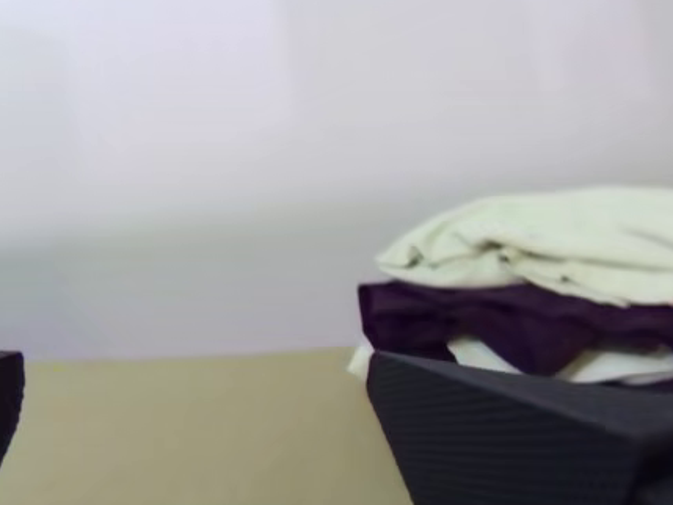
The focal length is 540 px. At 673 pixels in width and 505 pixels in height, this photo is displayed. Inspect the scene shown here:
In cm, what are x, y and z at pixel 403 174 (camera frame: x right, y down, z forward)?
(8.2, -9.1, 63.7)

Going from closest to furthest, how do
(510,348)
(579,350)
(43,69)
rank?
(579,350)
(510,348)
(43,69)

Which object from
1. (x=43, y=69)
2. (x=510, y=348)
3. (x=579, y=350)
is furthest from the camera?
(x=43, y=69)

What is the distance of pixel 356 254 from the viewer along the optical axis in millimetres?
658

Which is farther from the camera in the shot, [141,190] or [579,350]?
[141,190]

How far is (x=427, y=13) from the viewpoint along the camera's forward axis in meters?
0.595

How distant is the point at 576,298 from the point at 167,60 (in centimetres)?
53.7

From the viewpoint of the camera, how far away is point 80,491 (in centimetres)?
33.2

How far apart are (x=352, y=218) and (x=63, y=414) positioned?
1.287 ft

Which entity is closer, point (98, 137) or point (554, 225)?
point (554, 225)

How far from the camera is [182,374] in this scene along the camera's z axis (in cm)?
54.4

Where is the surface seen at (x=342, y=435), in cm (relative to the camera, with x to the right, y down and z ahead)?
(0.9, 13.9, 39.9)

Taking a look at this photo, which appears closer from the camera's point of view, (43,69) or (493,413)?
(493,413)

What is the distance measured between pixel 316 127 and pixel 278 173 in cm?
7.1

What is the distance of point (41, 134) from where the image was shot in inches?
24.94

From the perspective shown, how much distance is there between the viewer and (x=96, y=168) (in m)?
0.643

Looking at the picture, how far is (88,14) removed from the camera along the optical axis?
59.8 centimetres

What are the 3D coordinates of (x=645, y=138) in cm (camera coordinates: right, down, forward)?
(41.6, -13.8, 61.4)

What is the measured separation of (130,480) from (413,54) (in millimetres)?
534

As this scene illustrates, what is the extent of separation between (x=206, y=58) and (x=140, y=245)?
0.833 feet

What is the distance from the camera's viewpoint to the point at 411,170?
635 millimetres

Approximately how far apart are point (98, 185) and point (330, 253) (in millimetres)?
312

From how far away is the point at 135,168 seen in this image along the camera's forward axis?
0.642m
